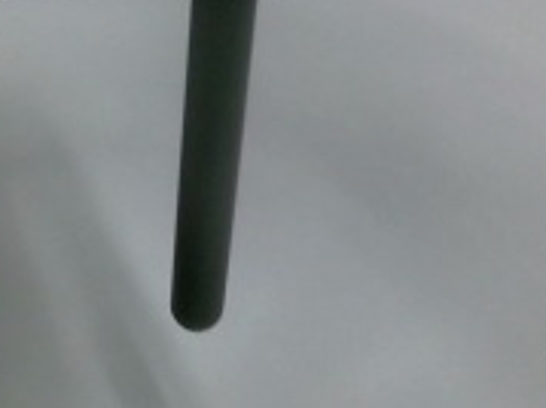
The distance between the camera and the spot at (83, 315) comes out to 21.8 cm.
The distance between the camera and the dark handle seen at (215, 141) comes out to 12.3 cm.
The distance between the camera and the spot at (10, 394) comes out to 19.3 cm.
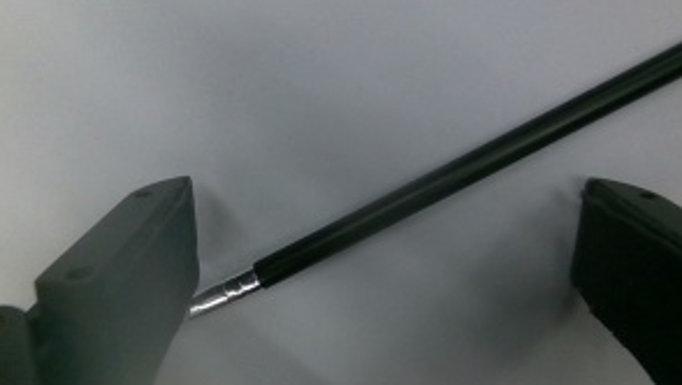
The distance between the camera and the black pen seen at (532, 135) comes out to 9.7 cm.
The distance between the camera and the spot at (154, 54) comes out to 10.3 cm.
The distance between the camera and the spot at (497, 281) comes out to 10.5 cm.
